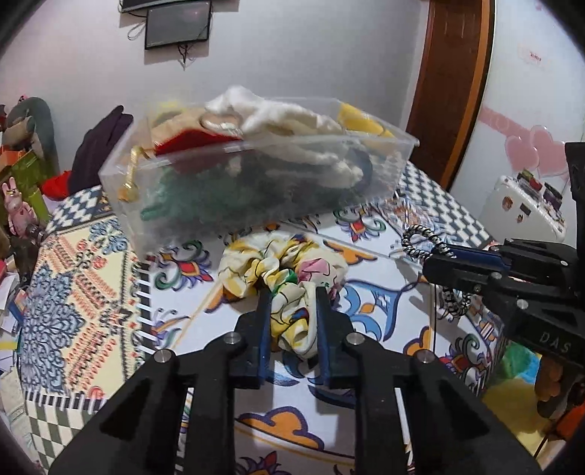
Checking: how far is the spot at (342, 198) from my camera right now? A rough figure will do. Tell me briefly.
Depth: 20 cm.
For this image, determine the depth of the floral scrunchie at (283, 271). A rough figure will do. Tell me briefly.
Approximately 12 cm.
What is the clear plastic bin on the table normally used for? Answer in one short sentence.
It is normally used for storing or carrying things.
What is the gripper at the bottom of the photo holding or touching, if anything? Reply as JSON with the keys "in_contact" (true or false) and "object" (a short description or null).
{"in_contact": true, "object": "crumpled cream and yellow patterned fabric"}
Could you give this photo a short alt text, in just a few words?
Robot grippers handling fabric on a patterned table
